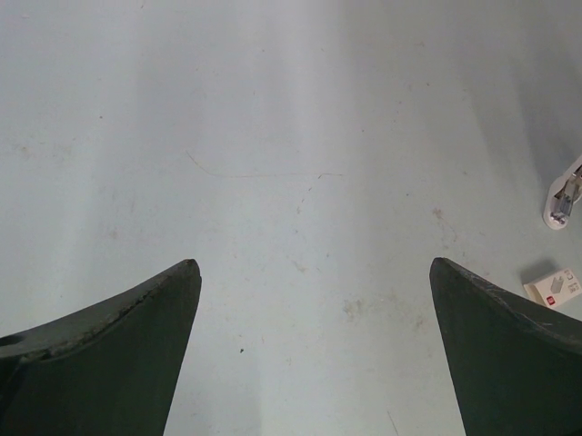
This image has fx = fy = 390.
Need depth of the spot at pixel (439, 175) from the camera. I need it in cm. 44.3 cm
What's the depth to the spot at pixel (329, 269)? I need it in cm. 38.0 cm
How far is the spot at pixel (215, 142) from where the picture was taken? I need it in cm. 41.7 cm
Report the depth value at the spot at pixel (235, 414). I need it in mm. 320 mm
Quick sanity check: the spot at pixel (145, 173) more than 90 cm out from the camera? no
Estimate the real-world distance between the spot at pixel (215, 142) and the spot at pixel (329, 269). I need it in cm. 17.8 cm
